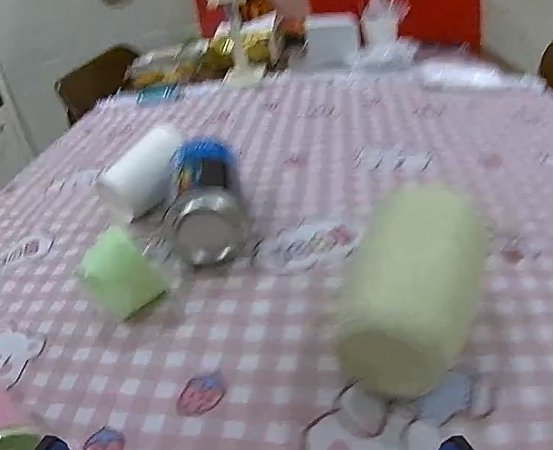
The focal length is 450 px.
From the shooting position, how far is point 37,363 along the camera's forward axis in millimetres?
276

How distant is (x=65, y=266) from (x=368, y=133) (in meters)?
0.365

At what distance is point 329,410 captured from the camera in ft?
0.739

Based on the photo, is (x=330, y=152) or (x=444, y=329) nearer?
(x=444, y=329)

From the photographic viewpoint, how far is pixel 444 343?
191mm

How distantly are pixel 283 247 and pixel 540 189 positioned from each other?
264 millimetres

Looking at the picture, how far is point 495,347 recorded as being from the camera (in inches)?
9.69

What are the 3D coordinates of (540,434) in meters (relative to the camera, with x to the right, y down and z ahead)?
(0.143, 0.103, 0.191)

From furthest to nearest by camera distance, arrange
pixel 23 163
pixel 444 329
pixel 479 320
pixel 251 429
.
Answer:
pixel 23 163 → pixel 479 320 → pixel 251 429 → pixel 444 329

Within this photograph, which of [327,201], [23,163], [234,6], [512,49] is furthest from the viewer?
[23,163]

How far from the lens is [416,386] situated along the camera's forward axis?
0.205 metres

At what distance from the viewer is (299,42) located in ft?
3.356

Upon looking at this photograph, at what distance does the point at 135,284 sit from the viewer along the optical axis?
0.285 meters

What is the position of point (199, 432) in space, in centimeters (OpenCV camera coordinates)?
(-4.1, 11.0, 22.1)

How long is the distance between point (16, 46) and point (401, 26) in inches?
47.22

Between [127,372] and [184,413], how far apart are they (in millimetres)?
54

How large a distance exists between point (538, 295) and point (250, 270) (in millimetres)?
212

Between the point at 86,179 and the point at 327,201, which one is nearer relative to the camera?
the point at 327,201

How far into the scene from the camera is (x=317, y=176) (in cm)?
44.7

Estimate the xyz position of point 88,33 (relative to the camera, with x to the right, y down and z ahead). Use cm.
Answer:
(-56.4, -62.7, 124.5)

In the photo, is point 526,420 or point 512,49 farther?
point 512,49

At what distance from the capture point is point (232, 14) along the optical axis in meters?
0.725

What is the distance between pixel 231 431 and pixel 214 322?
86mm
